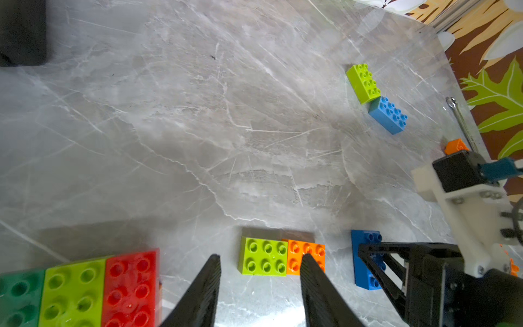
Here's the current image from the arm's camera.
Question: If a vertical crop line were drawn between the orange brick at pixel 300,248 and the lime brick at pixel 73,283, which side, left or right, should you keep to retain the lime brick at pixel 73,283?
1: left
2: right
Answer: 1

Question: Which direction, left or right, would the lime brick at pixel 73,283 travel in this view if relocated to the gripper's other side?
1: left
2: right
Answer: 2

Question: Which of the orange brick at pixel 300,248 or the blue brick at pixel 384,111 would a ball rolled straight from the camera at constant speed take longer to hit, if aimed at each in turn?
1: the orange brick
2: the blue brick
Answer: 2

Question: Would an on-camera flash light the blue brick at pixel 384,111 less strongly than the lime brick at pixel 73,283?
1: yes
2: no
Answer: 1

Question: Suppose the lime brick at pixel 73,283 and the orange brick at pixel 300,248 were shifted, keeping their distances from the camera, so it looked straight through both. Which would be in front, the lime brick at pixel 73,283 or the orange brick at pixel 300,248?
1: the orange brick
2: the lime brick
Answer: 2

